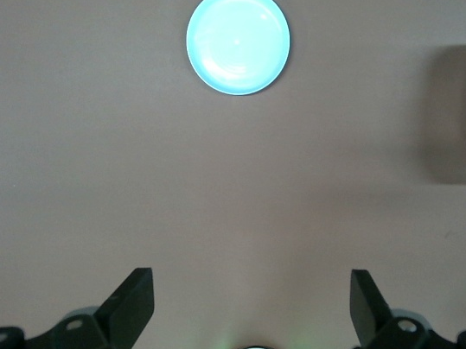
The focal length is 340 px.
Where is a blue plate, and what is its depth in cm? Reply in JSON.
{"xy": [238, 28], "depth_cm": 59.8}
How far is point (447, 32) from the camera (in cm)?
59.2
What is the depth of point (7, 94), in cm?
64.1
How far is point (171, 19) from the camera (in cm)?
60.6
